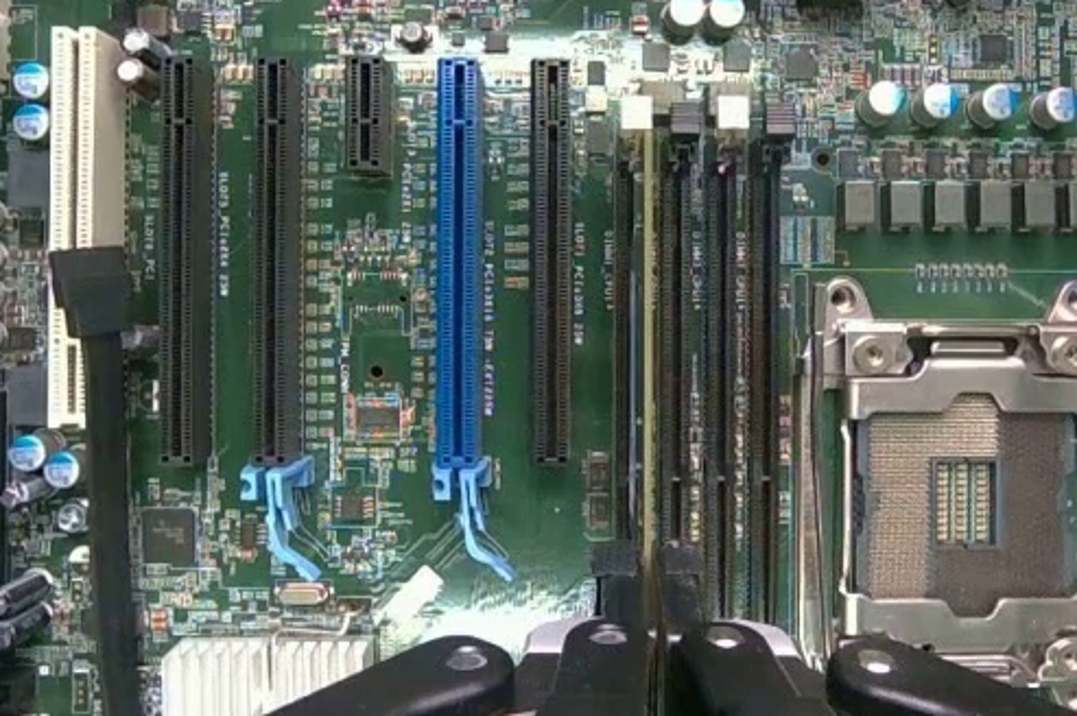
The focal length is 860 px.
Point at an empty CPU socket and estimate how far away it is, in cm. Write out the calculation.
Location: (962, 485)
Opposite edges: (968, 324), (979, 653)
Size in the image = √((979 - 968)² + (653 - 324)²) = 329 px
Real size ≈ 7.6 cm
Distance from the camera = focal length × real size / size in the image = 860 × 7.6 / 329 = 19.9 cm
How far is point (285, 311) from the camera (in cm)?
19.5
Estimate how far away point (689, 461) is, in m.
0.196
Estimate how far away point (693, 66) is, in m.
0.200
